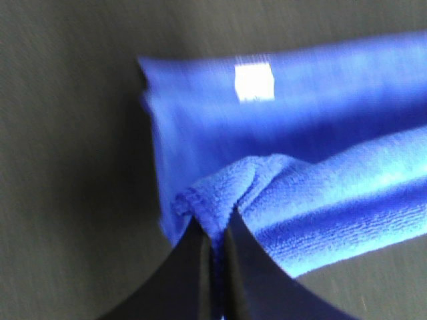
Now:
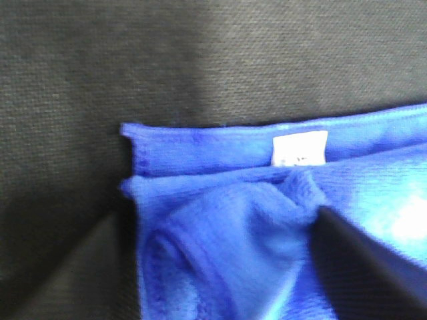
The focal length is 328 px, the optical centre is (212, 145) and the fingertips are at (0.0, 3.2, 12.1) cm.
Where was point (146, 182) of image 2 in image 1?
[160, 102]
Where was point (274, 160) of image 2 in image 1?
[236, 86]
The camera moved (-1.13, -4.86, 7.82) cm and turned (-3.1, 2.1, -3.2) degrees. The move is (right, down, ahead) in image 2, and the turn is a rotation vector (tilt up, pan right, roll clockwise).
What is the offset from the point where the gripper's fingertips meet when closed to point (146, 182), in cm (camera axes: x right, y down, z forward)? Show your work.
Match in image 1: (160, 102)
Lens distortion: small
Without the rotation = (160, 102) rotated by (3.1, -2.1, 3.2) degrees = (150, 80)
Disparity in y = 80 − 182 = -102 px
Pixels from centre = 80 − 145 = -65 px
Depth = (focal length × move down − pixels from centre × move ahead) ÷ disparity = (328 × (-4.86) − (-65) × 7.82) ÷ (-102) = (-1594.08 − (-508.3)) ÷ (-102) = -1085.78 ÷ (-102) = 10.6 cm
Right of the camera = (x − centre x) × depth ÷ focal length = (146 − 212) × 10.6 ÷ 328 = -2.1 cm
Down from the camera = (y − centre y) × depth ÷ focal length = (182 − 145) × 10.6 ÷ 328 = 1.2 cm
From the fingertips = (right, down, depth) − fingertips = (-2.1, 1.2, 10.6) − (0.0, 3.2, 12.1) = (-2.1, -2.0, -1.5) cm
Between the fingers? no
